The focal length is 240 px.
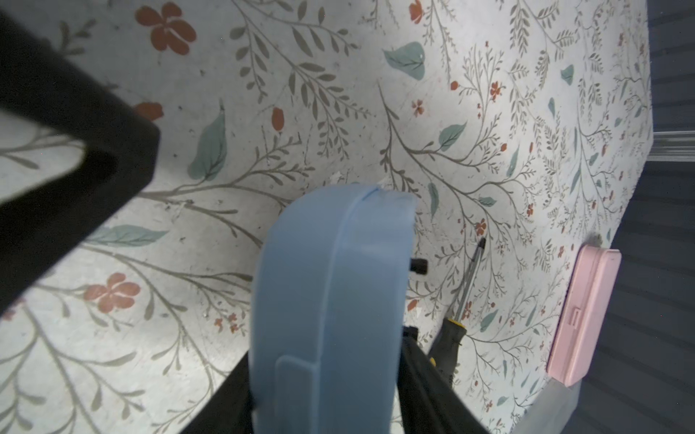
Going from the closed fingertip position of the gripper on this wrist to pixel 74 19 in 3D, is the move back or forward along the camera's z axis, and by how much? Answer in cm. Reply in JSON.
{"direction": "back", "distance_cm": 1.8}

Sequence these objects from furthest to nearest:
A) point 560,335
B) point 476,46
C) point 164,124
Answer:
point 560,335, point 476,46, point 164,124

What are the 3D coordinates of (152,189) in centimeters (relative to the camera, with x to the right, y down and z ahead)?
(-7.2, -0.8, 9.5)

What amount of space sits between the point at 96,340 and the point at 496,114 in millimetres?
278

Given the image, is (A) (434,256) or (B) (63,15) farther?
(A) (434,256)

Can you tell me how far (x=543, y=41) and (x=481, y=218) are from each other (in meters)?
0.156

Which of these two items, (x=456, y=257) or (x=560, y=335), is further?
(x=560, y=335)

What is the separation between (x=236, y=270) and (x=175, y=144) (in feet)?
0.188

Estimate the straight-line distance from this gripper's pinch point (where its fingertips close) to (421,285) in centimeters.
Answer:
11.6

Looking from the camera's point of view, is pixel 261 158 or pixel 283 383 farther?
pixel 261 158

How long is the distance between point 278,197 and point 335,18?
0.086 m

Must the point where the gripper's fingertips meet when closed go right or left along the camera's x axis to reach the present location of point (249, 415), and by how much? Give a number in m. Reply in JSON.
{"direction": "left", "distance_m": 0.026}

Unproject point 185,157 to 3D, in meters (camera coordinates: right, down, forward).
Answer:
(-0.061, -0.021, 0.098)

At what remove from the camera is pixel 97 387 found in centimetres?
9.8

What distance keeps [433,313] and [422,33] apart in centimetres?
19.3

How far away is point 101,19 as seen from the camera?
3.14 inches

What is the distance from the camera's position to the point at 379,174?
0.150 meters

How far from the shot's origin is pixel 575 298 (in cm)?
35.6

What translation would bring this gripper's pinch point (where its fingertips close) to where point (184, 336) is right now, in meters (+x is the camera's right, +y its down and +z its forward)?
(-0.070, 0.002, 0.016)

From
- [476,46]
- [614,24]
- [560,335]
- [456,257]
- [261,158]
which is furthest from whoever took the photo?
[560,335]

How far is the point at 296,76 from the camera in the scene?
11.5 centimetres

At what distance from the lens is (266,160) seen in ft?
0.376

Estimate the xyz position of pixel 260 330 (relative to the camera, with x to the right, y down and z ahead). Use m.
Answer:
(-0.021, 0.030, 0.066)

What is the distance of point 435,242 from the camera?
190mm

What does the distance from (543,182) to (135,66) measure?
0.346 m

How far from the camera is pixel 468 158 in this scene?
19.3 centimetres

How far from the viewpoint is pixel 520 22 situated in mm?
193
